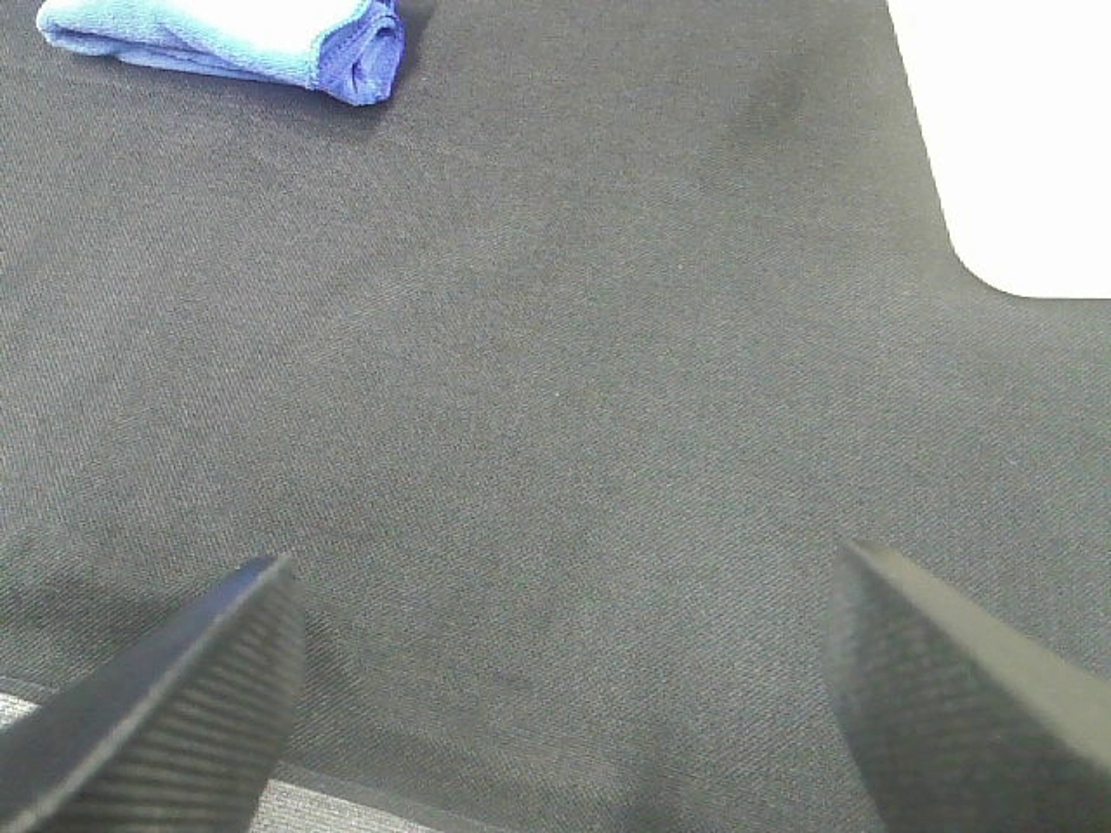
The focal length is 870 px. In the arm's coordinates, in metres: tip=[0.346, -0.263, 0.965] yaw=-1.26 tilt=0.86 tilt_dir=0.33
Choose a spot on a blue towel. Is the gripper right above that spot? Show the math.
Blue towel: pixel (341, 47)
Spot straight below the gripper: (557, 759)
Error right in the picture ~ -0.097 m
Error up in the picture ~ 0.297 m
Picture right, in the arm's axes = (cos(yaw), sin(yaw)) = (cos(-1.26), sin(-1.26)) = (0.306, -0.952)
Picture up, in the arm's axes = (-sin(yaw), cos(yaw)) = (0.952, 0.306)
Move = error right * picture right + error up * picture up = -0.097 * (0.306, -0.952) + 0.297 * (0.952, 0.306) = (0.253, 0.183) m
Target = tip + move = (0.346, -0.263) + (0.253, 0.183) = (0.599, -0.080) m
Distance to move = sqrt(0.253**2 + 0.183**2) = 0.312 m
Lined up (within 0.02 m)? 0.312 >= 0.02, so no
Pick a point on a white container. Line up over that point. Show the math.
White container: pixel (1009, 77)
Spot straight below the gripper: (557, 759)
Error right in the picture ~ 0.232 m
Error up in the picture ~ 0.318 m
Picture right, in the arm's axes = (cos(yaw), sin(yaw)) = (cos(-1.26), sin(-1.26)) = (0.306, -0.952)
Picture up, in the arm's axes = (-sin(yaw), cos(yaw)) = (0.952, 0.306)
Move = error right * picture right + error up * picture up = 0.232 * (0.306, -0.952) + 0.318 * (0.952, 0.306) = (0.374, -0.124) m
Target = tip + move = (0.346, -0.263) + (0.374, -0.124) = (0.720, -0.387) m
Distance to move = sqrt(0.374**2 + (-0.124)**2) = 0.394 m
Lined up to begin with (within 0.02 m)? 0.394 >= 0.02, so no
